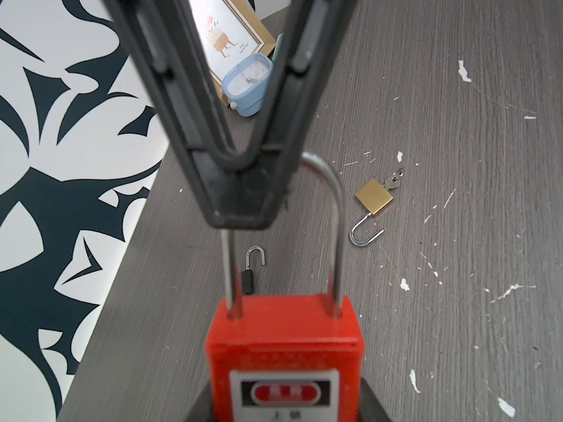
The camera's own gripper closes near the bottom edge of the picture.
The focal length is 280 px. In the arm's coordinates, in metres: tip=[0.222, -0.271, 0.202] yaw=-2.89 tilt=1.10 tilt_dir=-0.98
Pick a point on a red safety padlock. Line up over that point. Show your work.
Red safety padlock: pixel (284, 344)
Where the gripper would land: (283, 397)
Offset right in the picture ≈ 0.020 m
Offset up in the picture ≈ 0.009 m
Picture right, in the arm's axes = (cos(yaw), sin(yaw)) = (cos(-2.89), sin(-2.89)) = (-0.969, -0.249)
Picture up, in the arm's axes = (-sin(yaw), cos(yaw)) = (0.249, -0.969)
Move = offset right × picture right + offset up × picture up = 0.020 × (-0.969, -0.249) + 0.009 × (0.249, -0.969) = (-0.017, -0.014) m
Target = tip + move = (0.222, -0.271) + (-0.017, -0.014) = (0.205, -0.285) m
Length of the move = √((-0.017)² + (-0.014)²) = 0.022 m
Already lined up (within 0.02 m)? 0.022 ≥ 0.02, so no
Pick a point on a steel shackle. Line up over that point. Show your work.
Steel shackle: pixel (332, 305)
Where the gripper would land: (283, 397)
Offset right in the picture ≈ 0.029 m
Offset up in the picture ≈ 0.019 m
Picture right, in the arm's axes = (cos(yaw), sin(yaw)) = (cos(-2.89), sin(-2.89)) = (-0.969, -0.249)
Picture up, in the arm's axes = (-sin(yaw), cos(yaw)) = (0.249, -0.969)
Move = offset right × picture right + offset up × picture up = 0.029 × (-0.969, -0.249) + 0.019 × (0.249, -0.969) = (-0.023, -0.026) m
Target = tip + move = (0.222, -0.271) + (-0.023, -0.026) = (0.199, -0.297) m
Length of the move = √((-0.023)² + (-0.026)²) = 0.035 m
Already lined up (within 0.02 m)? 0.035 ≥ 0.02, so no
